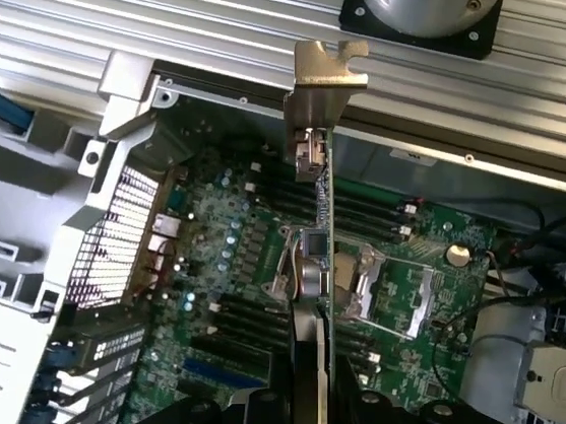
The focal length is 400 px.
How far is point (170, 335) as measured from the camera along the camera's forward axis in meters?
0.378

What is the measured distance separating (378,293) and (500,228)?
128mm

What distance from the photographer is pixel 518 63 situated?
0.411 m

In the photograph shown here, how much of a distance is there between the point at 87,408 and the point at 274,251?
199 millimetres

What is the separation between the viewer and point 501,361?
36.4cm

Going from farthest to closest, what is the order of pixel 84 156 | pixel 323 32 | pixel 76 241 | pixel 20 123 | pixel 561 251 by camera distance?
pixel 323 32 → pixel 20 123 → pixel 561 251 → pixel 84 156 → pixel 76 241

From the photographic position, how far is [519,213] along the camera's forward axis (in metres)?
0.313

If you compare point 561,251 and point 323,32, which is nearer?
point 561,251

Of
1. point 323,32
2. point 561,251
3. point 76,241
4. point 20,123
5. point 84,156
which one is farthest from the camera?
point 323,32

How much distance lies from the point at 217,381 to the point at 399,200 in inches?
9.41

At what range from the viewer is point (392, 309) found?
1.203ft

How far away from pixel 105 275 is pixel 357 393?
256 millimetres

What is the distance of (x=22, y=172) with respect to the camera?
0.373 meters

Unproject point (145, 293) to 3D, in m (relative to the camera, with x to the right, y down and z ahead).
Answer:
(-0.130, 0.078, 0.376)

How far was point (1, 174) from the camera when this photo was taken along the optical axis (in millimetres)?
347

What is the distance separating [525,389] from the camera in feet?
0.912

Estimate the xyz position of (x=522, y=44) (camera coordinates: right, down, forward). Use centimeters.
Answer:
(24.8, -17.4, 41.4)

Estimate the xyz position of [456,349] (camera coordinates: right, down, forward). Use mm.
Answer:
(155, 123, 356)

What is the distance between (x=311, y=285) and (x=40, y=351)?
0.605ft

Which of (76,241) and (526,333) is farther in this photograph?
(526,333)

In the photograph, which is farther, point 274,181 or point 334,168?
point 274,181

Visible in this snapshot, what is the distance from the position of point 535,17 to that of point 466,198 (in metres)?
0.243

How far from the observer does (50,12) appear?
46.2cm
